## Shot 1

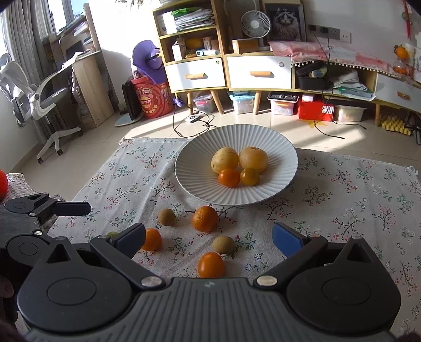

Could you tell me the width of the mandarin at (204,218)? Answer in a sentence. From the image, the width of the mandarin at (204,218) is estimated at 3.6 cm.
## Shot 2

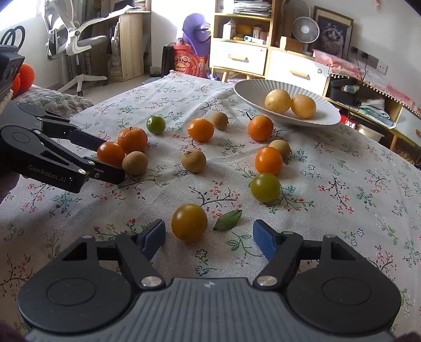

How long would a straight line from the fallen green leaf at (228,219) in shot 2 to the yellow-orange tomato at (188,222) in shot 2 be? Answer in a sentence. The distance of the fallen green leaf at (228,219) in shot 2 from the yellow-orange tomato at (188,222) in shot 2 is about 4.1 cm.
